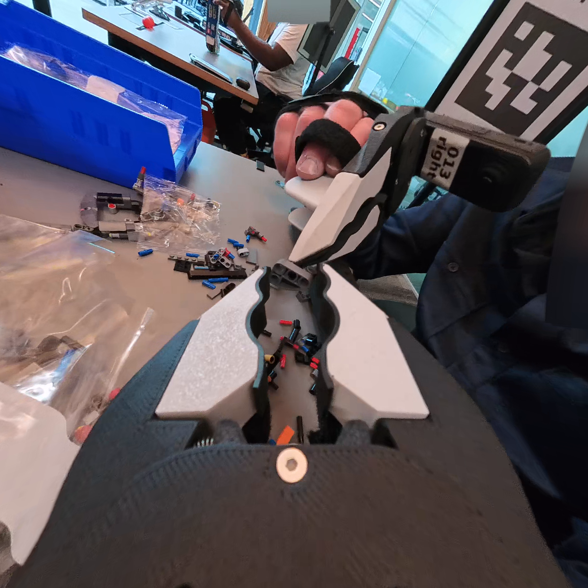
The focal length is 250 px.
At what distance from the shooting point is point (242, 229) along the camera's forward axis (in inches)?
15.26

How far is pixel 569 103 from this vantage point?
0.451 m

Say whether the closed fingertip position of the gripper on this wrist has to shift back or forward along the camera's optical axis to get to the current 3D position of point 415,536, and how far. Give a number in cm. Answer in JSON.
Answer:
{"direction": "back", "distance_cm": 11.1}

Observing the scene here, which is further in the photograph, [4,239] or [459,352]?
[459,352]

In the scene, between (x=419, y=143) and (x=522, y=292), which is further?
(x=522, y=292)

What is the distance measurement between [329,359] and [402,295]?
2.075 meters

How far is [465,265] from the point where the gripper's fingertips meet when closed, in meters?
0.302

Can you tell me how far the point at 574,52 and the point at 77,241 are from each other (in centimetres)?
80.5

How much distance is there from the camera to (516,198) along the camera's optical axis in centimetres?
17.2

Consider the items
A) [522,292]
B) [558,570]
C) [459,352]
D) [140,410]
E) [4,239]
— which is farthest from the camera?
[459,352]

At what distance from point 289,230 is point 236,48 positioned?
2492 millimetres

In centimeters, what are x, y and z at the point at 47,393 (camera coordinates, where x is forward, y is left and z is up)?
(16.1, 16.1, -6.5)

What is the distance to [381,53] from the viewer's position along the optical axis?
3.351 meters

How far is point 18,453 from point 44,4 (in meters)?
1.548

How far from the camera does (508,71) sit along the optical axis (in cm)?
47.2

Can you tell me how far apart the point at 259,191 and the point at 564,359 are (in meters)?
0.503

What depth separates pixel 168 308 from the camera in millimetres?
248

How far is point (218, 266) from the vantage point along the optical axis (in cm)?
31.3

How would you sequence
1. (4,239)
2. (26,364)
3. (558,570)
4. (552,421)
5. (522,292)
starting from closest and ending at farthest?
1. (558,570)
2. (26,364)
3. (4,239)
4. (552,421)
5. (522,292)

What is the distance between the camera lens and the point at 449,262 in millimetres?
354

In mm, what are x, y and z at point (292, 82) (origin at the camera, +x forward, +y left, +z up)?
(1577, 13, 1350)

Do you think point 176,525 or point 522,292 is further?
point 522,292

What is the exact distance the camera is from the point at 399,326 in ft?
0.294

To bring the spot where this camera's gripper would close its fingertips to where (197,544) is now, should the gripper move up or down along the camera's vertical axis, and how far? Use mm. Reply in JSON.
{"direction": "down", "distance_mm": 56}

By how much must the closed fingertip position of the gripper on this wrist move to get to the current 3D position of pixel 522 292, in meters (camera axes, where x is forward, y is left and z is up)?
(0.139, -0.269, -0.013)

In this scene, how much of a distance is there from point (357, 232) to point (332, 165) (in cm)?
5.0

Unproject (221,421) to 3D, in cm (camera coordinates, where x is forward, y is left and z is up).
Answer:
(6.3, 1.9, -3.2)
